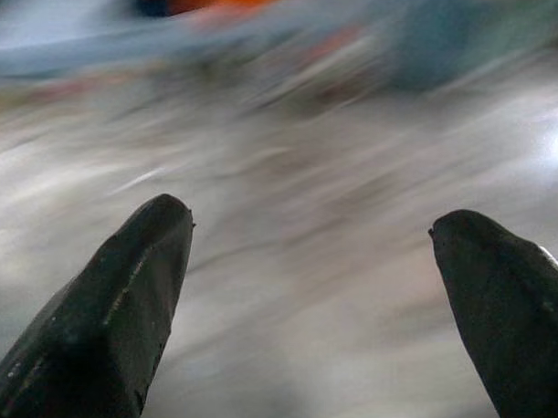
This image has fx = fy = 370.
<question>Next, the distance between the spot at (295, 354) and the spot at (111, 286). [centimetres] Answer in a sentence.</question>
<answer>It comes to 84.3 centimeters.</answer>
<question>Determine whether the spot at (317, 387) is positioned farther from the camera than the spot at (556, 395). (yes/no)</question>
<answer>Yes</answer>
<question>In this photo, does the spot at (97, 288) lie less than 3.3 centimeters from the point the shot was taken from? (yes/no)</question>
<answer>No</answer>
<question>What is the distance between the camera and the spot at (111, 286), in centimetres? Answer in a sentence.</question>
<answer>It's 6.2 centimeters away.</answer>
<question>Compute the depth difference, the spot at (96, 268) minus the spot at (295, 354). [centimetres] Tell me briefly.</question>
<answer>Looks like -77.4 centimeters.</answer>
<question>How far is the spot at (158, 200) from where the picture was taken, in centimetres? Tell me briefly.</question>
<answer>Roughly 9.8 centimeters from the viewpoint.</answer>
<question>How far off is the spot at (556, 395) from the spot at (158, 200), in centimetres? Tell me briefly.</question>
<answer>Roughly 9.3 centimeters in a straight line.</answer>
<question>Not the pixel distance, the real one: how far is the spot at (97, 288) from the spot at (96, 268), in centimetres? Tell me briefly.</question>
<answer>Approximately 0.6 centimeters.</answer>
